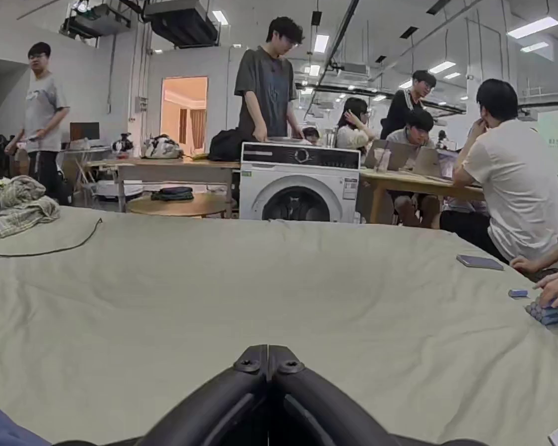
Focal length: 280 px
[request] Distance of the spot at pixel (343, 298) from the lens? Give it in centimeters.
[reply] 50.3
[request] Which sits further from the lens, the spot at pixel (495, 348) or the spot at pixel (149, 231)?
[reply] spot at pixel (149, 231)
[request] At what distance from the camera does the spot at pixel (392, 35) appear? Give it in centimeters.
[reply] 679.6
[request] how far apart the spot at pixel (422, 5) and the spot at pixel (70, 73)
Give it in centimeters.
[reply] 848.1
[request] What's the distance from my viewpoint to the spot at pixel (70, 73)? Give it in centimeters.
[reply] 399.6
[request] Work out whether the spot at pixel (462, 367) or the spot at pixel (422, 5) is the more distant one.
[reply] spot at pixel (422, 5)
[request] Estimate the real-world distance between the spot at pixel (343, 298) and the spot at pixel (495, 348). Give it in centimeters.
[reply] 29.0
